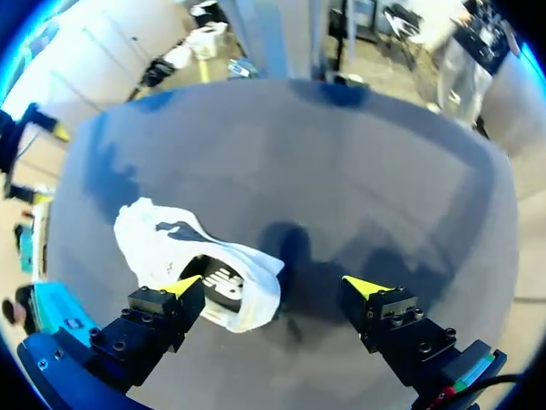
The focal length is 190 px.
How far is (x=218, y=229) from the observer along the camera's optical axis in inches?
10.62

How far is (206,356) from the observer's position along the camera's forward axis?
22.3 centimetres

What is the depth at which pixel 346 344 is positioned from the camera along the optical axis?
20.5 centimetres

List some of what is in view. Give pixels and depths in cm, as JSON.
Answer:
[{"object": "shoe", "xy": [166, 242], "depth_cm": 18.2}]

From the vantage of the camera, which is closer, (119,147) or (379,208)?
(379,208)

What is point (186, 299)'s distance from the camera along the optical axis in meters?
0.082

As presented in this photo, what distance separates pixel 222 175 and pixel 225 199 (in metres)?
0.039

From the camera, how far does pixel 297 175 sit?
0.894ft

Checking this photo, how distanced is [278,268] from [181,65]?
2377mm

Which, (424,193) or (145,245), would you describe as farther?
(424,193)

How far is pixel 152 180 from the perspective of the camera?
1.016ft

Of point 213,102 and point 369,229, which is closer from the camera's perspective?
point 369,229

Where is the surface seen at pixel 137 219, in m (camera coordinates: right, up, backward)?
(-0.184, -0.019, -0.213)

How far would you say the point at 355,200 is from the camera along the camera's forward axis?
253 millimetres

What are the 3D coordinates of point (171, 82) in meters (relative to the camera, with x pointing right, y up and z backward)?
(-1.098, 1.340, -1.556)

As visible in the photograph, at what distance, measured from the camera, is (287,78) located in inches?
12.71

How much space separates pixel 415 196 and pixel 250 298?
0.905 ft

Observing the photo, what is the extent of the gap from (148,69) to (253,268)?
2.481 m
